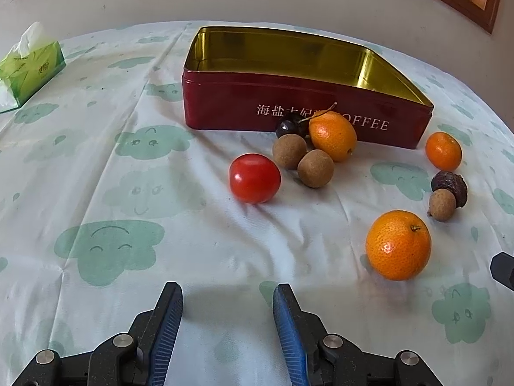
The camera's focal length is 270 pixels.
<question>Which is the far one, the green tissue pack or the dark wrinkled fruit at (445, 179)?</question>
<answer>the green tissue pack</answer>
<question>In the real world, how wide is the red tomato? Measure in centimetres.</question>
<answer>about 3.0 centimeters</answer>
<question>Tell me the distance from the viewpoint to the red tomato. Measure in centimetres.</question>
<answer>about 15.0 centimeters</answer>
